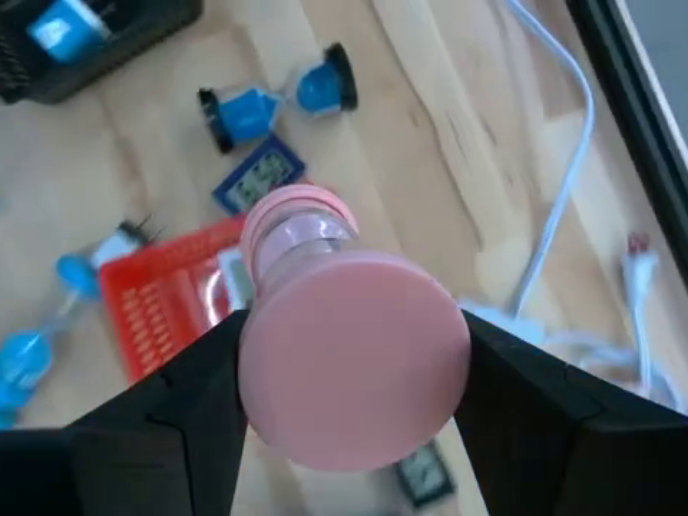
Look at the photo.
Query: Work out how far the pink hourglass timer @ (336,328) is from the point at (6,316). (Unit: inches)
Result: 13.5
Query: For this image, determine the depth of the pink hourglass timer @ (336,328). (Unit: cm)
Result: 8.2
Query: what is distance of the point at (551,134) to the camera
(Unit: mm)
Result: 356
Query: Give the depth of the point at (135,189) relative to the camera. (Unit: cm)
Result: 33.0
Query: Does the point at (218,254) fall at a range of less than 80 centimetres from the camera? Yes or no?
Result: yes
